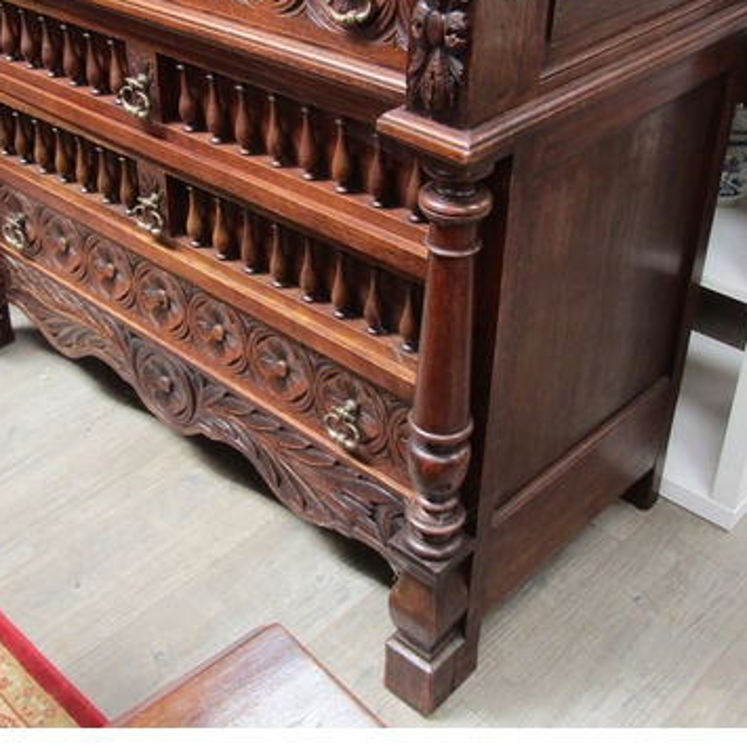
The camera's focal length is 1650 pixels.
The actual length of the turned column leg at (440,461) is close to 0.7 metres.
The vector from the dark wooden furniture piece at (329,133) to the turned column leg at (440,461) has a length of 0.4 metres.
